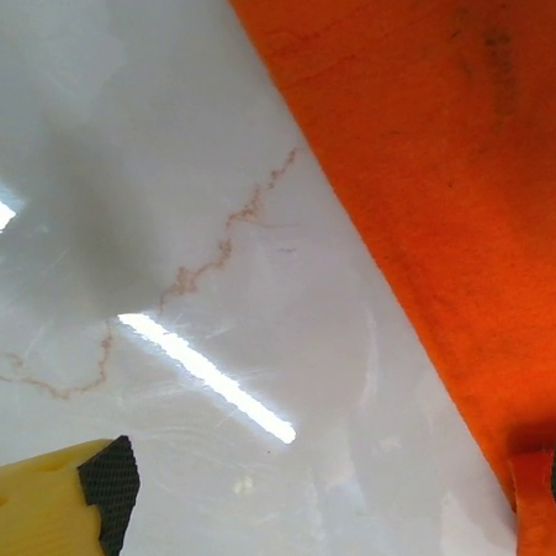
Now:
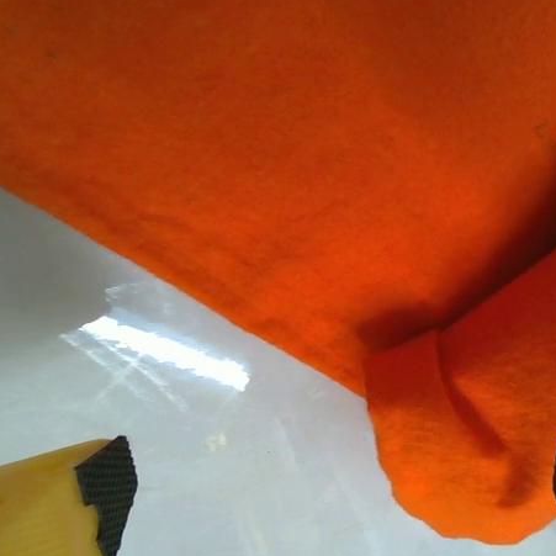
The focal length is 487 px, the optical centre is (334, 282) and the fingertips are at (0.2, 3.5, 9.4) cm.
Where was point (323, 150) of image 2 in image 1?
out of view
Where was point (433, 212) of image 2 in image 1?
out of view
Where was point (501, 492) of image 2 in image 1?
out of view
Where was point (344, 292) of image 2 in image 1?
[529, 392]
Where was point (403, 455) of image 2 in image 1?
[541, 548]
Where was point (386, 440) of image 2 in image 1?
[528, 528]
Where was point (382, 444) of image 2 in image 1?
[524, 531]
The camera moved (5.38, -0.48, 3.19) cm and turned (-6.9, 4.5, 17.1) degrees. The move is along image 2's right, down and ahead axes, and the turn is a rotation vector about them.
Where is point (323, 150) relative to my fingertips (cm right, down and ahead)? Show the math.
In image 1: out of view, so can't triangulate
Estimated depth ≈ 10.8 cm
Right of the camera = (x − centre x) × depth ÷ focal length = (323 − 334) × 10.8 ÷ 487 = -0.2 cm
Down from the camera = (y − centre y) × depth ÷ focal length = (150 − 282) × 10.8 ÷ 487 = -2.9 cm
Offset = (right, down, depth) − fingertips = (-0.2, -2.9, 10.8) − (0.2, 3.5, 9.4) = (-0.4, -6.4, 1.4) cm
Between the fingers? no
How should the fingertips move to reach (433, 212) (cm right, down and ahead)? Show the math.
In image 1: out of view, so can't triangulate
Estimated depth ≈ 13.1 cm
Right of the camera = (x − centre x) × depth ÷ focal length = (433 − 334) × 13.1 ÷ 487 = 2.7 cm
Down from the camera = (y − centre y) × depth ÷ focal length = (212 − 282) × 13.1 ÷ 487 = -1.9 cm
Offset = (right, down, depth) − fingertips = (2.7, -1.9, 13.1) − (0.2, 3.5, 9.4) = (2.5, -5.4, 3.7) cm
Between the fingers? no
